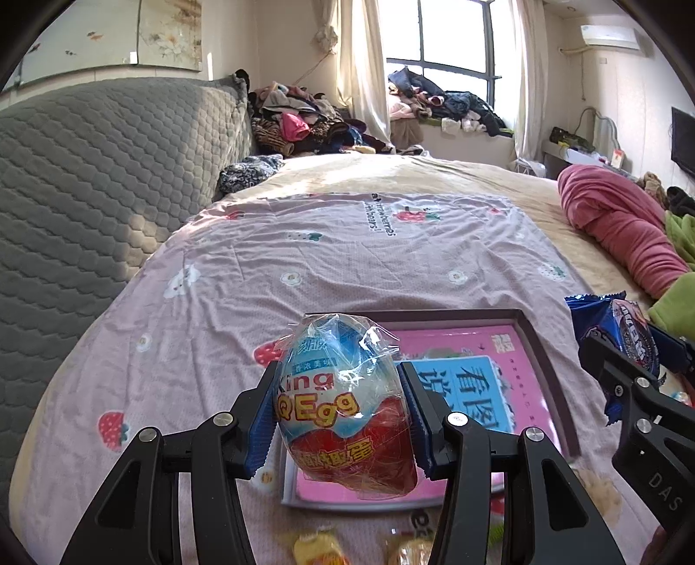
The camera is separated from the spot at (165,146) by 0.622m.
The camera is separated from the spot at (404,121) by 2.030m.
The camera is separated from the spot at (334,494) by 0.194m.
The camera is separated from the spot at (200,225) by 0.614m.
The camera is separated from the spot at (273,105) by 1.371m.
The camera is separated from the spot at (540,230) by 0.560m.
